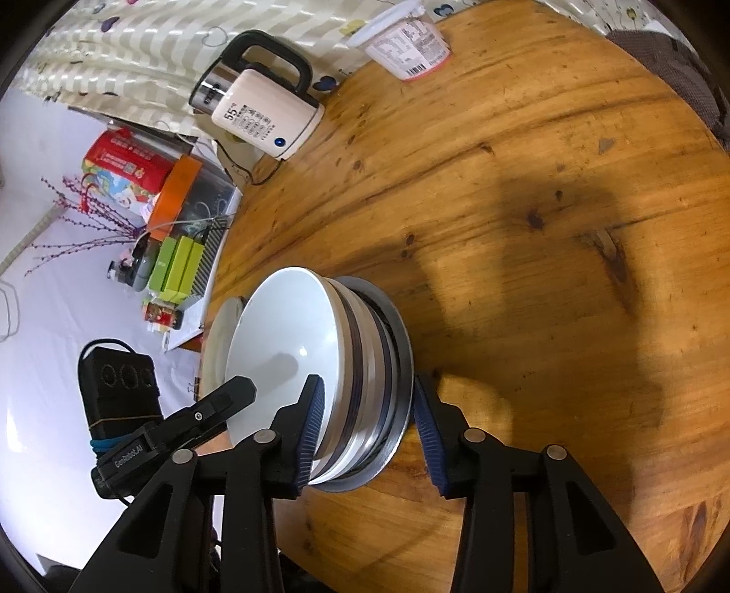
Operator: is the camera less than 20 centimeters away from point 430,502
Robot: yes
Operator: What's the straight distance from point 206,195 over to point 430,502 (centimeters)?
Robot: about 89.2 centimeters
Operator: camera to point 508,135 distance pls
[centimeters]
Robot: about 15.5 centimeters
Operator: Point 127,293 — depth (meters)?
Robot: about 0.946 meters
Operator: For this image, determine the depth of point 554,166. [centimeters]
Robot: about 12.8 centimeters
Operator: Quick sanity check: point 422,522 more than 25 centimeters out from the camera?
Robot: no
